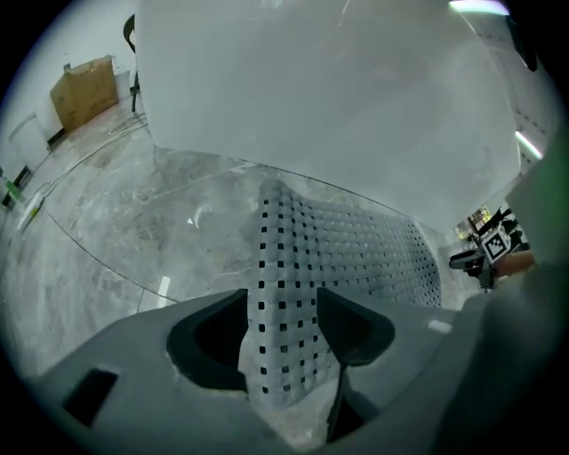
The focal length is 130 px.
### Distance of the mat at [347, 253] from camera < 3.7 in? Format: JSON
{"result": false}

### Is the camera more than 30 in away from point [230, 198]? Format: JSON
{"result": false}

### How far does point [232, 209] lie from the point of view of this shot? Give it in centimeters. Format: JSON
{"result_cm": 26.3}

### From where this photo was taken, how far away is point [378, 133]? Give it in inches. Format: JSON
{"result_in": 9.5}

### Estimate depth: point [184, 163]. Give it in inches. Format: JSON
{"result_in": 11.6}

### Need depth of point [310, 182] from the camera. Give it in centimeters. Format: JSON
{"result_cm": 36.9}

